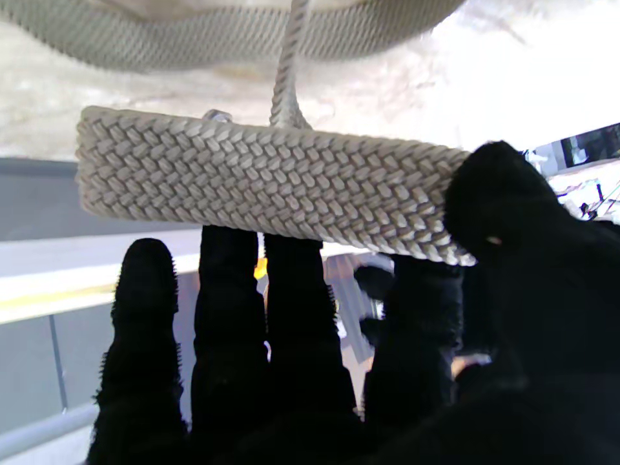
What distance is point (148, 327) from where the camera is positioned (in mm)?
104

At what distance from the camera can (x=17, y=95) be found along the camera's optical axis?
0.231 m

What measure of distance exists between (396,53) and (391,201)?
0.230 m

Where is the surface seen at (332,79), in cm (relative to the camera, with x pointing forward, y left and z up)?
(30.3, -1.9, 13.1)

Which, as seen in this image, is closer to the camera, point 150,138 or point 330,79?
point 150,138

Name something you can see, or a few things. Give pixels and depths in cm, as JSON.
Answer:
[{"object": "braided strap", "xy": [270, 178], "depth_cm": 9.8}]

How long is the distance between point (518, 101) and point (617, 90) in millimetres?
150

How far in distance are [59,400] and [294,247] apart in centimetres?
31.0

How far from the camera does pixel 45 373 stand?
0.291 m

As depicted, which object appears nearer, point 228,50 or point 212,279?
point 212,279

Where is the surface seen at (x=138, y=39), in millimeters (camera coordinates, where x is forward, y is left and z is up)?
(194, 97, 109)

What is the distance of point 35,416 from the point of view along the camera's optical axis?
10.94 inches

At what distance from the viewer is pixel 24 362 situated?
11.17 inches

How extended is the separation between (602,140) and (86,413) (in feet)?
9.646

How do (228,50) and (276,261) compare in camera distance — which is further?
(228,50)

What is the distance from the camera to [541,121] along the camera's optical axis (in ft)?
1.863

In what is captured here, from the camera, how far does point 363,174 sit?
0.098 m

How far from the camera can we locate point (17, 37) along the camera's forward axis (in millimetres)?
181
